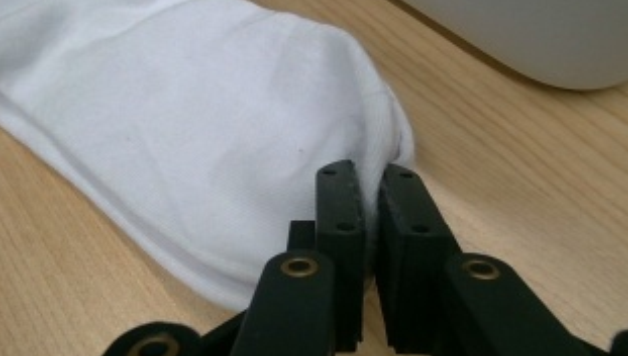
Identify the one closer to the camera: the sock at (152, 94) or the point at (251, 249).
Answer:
The point at (251, 249).
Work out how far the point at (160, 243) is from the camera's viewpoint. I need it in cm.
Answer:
11.2 cm.
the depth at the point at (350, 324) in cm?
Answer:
7.8 cm.
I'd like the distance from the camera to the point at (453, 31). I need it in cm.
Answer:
15.0 cm.
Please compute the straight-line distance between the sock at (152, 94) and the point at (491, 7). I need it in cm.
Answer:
11.1 cm.
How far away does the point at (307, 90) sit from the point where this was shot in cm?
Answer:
13.5 cm.
